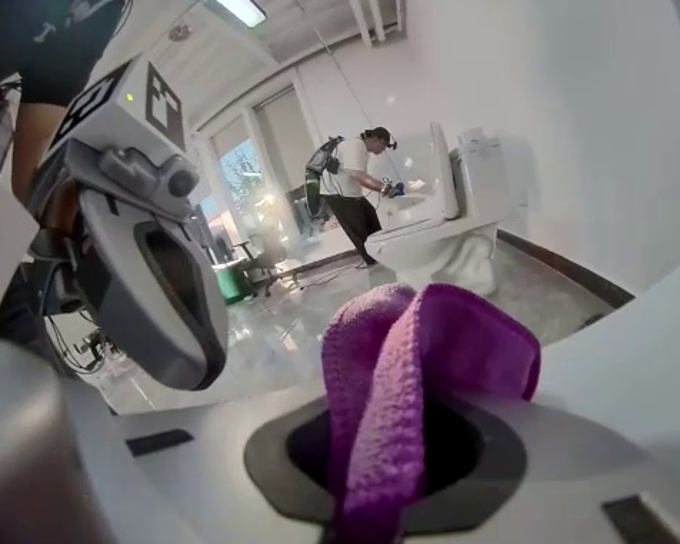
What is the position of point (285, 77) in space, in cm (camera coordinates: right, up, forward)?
(-88.9, 263.0, 240.9)

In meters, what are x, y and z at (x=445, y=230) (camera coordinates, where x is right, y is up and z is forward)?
(0.417, 0.169, 0.787)

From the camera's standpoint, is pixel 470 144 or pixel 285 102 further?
pixel 285 102

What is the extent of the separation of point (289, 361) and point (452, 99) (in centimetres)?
245.9

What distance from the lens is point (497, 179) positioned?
2.153ft

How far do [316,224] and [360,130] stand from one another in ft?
4.58

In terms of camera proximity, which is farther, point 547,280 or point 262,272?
point 262,272

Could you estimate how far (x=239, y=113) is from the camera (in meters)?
2.76

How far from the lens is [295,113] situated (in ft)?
8.84

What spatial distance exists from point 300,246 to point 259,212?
2.780ft

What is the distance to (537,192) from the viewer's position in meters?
0.76

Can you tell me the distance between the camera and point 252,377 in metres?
1.28

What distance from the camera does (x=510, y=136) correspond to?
827 mm

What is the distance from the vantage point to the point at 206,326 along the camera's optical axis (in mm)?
104

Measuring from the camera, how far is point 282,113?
2.75 m

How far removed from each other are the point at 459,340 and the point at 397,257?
0.86 meters

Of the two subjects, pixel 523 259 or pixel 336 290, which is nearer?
pixel 523 259
